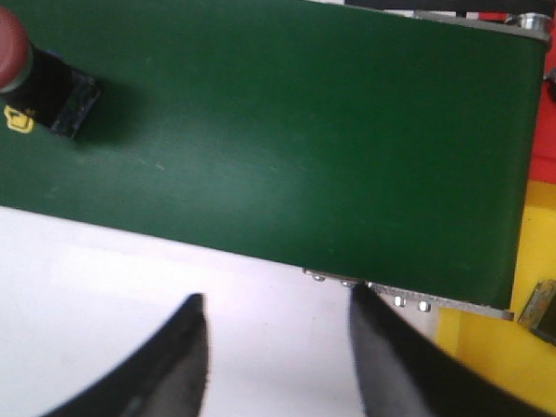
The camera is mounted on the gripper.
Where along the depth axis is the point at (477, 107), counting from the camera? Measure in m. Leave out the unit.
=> 0.255
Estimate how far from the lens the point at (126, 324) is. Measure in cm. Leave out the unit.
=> 31.8
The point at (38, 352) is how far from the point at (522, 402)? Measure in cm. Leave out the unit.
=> 32.6
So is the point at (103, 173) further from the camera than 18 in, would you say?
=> Nope.
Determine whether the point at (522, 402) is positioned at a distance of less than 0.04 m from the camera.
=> Nope.
